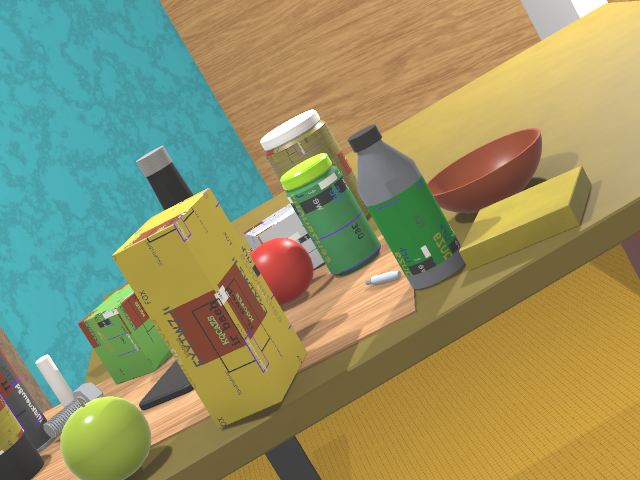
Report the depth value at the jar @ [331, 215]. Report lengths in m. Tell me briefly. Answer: Roughly 1.33 m from the viewpoint.
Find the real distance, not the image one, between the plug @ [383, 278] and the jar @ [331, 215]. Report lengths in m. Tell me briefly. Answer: About 0.12 m, straight-line.
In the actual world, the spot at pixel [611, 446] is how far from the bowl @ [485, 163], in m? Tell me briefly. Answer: Approximately 1.50 m.
